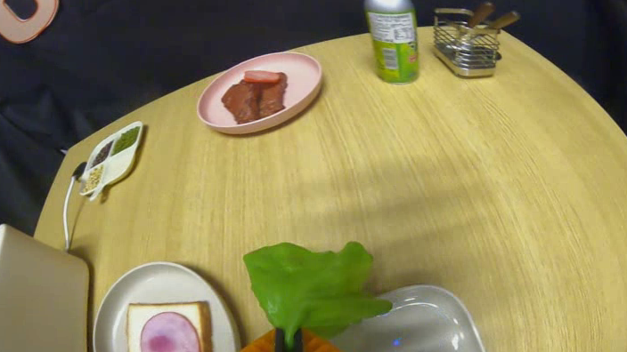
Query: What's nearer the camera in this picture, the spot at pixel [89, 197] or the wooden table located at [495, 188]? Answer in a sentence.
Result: In the comparison between the spot at pixel [89, 197] and the wooden table located at [495, 188], the closer to the camera is the wooden table located at [495, 188].
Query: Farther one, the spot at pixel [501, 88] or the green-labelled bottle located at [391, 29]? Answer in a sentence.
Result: Checking the spot at pixel [501, 88] against the green-labelled bottle located at [391, 29], the farther from the camera turns out to be the spot at pixel [501, 88].
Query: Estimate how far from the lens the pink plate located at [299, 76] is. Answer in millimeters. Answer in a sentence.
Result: Measured from the camera, the pink plate located at [299, 76] is 458 mm away.
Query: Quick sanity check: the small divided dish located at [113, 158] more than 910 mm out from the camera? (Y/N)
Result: N
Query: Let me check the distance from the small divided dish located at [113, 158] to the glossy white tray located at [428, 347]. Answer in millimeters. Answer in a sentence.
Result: The small divided dish located at [113, 158] and the glossy white tray located at [428, 347] sit about 579 mm from each other.
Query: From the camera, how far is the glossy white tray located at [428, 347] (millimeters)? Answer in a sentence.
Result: The estimated depth of the glossy white tray located at [428, 347] from the camera is 180 mm.
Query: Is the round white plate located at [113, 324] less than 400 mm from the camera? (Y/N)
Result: Y
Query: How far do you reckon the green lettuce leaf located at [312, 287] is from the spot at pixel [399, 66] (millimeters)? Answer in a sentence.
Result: The segment joining the green lettuce leaf located at [312, 287] and the spot at pixel [399, 66] has a length of 341 mm.
